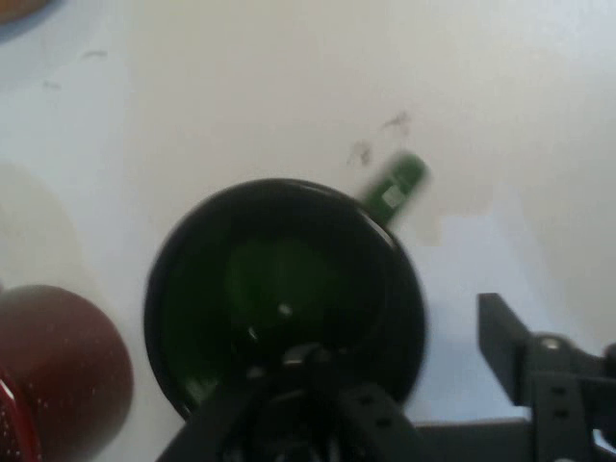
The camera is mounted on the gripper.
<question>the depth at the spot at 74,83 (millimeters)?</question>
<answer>267</answer>
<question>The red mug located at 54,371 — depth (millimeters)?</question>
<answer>217</answer>
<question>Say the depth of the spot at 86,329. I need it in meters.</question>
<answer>0.253</answer>
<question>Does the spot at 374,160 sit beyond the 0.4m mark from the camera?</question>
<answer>no</answer>
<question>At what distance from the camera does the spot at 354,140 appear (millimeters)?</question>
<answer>256</answer>
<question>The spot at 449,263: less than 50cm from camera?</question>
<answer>yes</answer>
